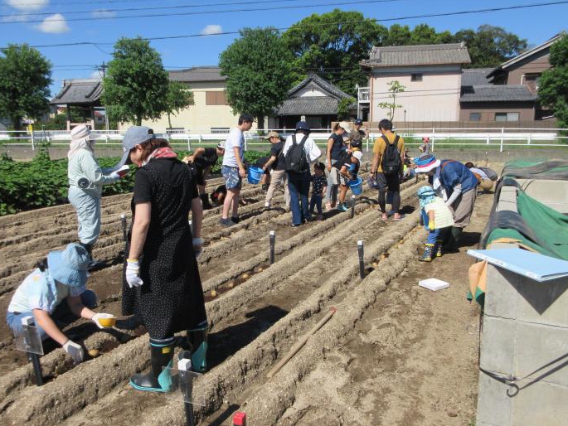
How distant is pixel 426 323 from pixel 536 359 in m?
2.05

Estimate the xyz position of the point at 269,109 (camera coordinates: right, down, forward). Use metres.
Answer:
(-0.89, -6.09, 27.79)

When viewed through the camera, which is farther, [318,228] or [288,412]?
[318,228]

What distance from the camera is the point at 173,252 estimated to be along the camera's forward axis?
113 inches

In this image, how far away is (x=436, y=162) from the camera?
6.60 meters

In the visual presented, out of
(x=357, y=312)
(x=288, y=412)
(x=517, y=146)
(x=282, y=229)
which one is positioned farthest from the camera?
(x=517, y=146)

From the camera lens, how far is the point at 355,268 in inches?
222

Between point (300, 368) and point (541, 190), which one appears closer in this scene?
point (300, 368)

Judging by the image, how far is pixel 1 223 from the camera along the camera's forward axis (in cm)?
738

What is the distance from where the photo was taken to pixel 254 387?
10.7ft

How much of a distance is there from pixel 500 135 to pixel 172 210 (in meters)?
19.5

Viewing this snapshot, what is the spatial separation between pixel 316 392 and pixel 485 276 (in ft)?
4.60

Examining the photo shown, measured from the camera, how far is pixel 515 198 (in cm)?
423

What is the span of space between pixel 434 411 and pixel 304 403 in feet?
2.69

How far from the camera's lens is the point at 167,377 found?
9.67 feet

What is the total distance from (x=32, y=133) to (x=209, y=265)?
22.7m

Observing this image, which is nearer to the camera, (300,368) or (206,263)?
(300,368)

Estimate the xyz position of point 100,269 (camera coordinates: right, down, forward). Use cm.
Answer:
(-218, 68, 551)

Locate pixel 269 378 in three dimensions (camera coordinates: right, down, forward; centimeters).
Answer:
(-10, 118, 333)

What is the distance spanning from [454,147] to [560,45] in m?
9.29

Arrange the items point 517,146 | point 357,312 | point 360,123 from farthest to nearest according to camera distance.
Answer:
point 517,146
point 360,123
point 357,312

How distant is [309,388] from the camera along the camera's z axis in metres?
3.19

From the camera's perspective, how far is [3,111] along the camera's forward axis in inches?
1183
